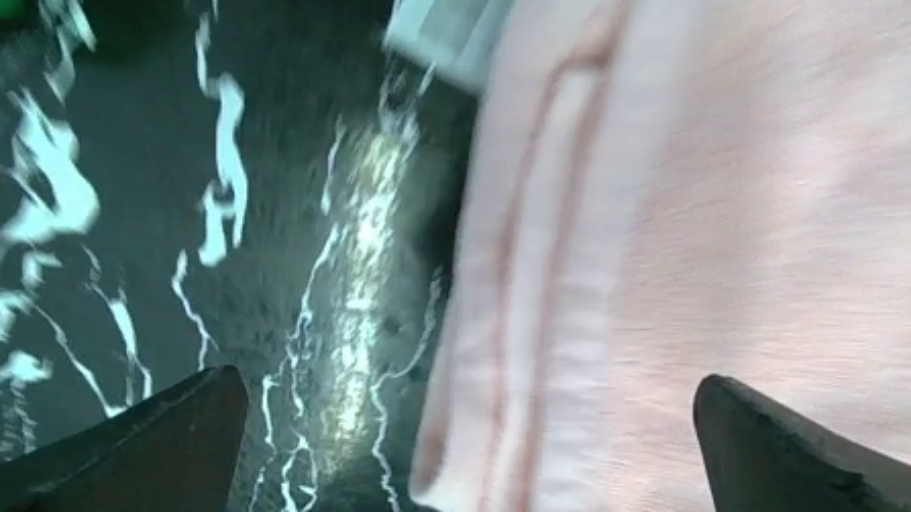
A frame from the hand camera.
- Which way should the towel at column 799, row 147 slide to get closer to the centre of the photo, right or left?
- Left.
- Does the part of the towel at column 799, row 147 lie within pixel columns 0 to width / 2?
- No.
